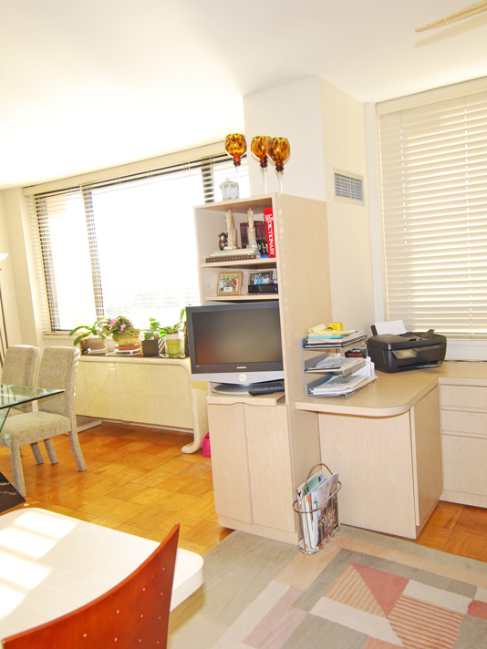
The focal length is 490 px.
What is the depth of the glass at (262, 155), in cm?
267.5
